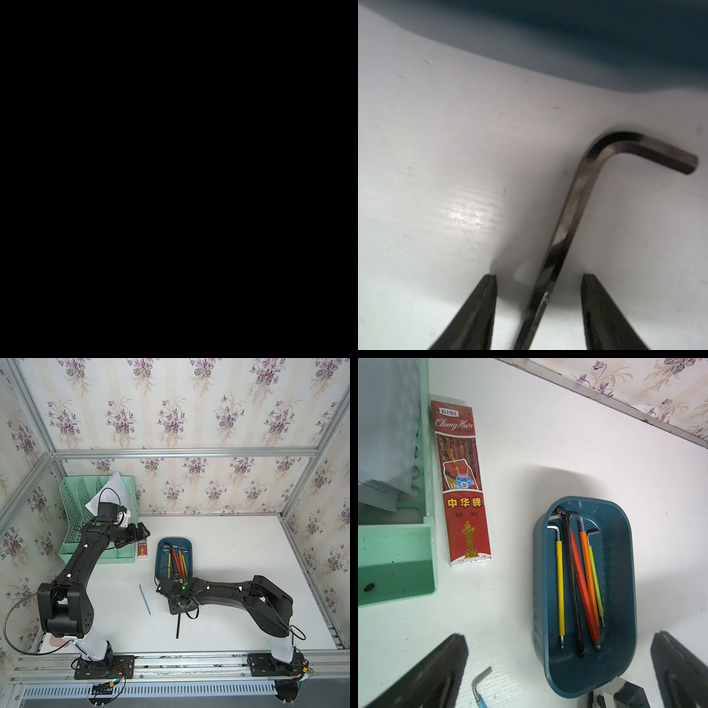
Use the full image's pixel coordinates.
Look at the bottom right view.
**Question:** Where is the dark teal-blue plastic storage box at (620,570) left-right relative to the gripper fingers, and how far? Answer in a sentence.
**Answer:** Compared with the fingertips, the dark teal-blue plastic storage box at (620,570) sits off to the side by 0.105 metres to the right.

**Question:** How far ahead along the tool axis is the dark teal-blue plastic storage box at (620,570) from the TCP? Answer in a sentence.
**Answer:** In the pointing direction, the distance still to close between the jaws and the dark teal-blue plastic storage box at (620,570) is 0.214 metres.

